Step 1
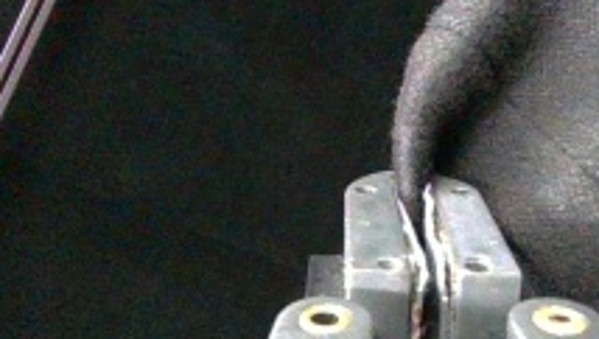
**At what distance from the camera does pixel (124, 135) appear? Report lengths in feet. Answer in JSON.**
{"answer_ft": 4}

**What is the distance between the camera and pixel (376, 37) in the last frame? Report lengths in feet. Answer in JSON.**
{"answer_ft": 4}

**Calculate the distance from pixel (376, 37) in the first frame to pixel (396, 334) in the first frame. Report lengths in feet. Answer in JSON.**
{"answer_ft": 4}

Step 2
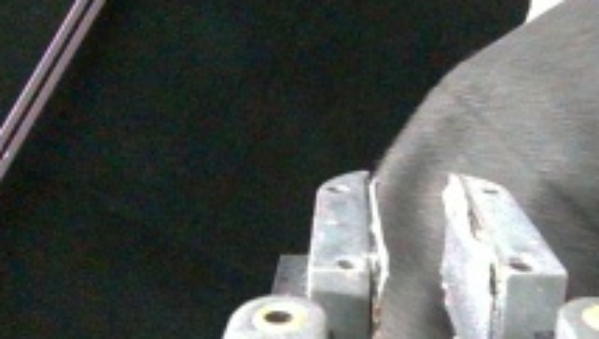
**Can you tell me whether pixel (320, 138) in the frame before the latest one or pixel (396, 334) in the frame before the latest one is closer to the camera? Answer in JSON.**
{"answer": "pixel (396, 334) in the frame before the latest one"}

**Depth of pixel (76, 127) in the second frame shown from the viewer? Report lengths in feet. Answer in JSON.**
{"answer_ft": 4}

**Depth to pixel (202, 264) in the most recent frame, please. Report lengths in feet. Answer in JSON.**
{"answer_ft": 4}

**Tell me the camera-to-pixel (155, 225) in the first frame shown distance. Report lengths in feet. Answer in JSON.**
{"answer_ft": 4}

